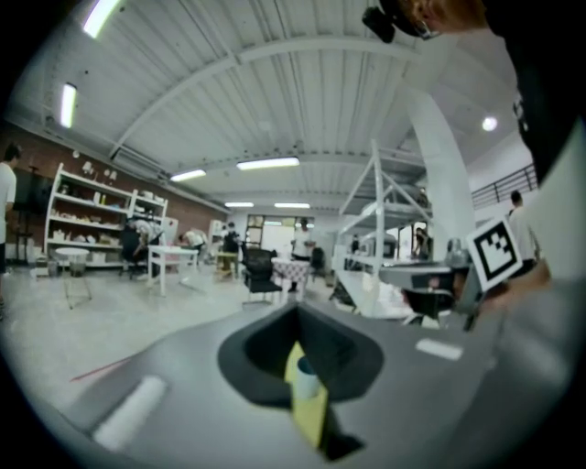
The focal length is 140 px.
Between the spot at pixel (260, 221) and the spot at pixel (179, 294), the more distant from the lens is the spot at pixel (260, 221).
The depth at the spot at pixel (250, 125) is 1.77 meters.
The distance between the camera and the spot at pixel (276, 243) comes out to 5.04 meters.
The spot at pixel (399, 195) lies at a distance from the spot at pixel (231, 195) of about 5.03 meters.
